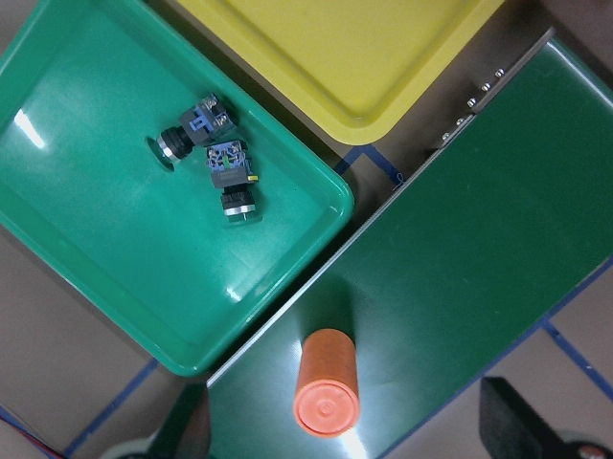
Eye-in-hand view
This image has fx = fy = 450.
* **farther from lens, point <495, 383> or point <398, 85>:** Point <398, 85>.
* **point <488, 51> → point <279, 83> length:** 184 mm.
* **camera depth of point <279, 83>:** 377 mm.
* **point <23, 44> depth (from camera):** 396 mm.
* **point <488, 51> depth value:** 385 mm.
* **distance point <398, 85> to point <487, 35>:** 87 mm.
